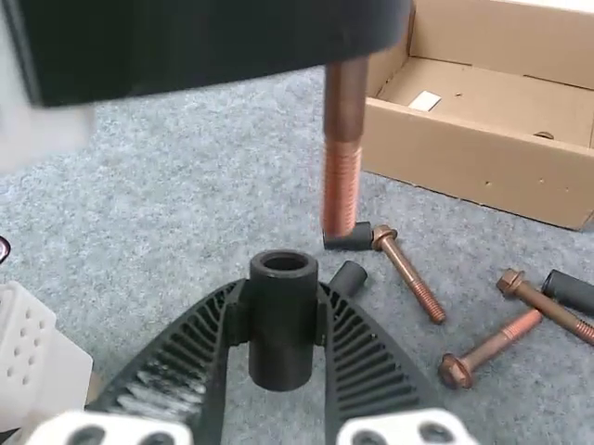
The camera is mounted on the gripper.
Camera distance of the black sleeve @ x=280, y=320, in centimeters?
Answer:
About 11.2 cm from the camera.
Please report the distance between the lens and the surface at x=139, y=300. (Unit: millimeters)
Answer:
Approximately 285 mm.
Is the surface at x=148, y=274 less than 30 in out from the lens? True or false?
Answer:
true
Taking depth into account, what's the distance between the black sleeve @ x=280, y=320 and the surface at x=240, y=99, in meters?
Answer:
Approximately 0.350 m.
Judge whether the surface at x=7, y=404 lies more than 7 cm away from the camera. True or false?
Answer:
true
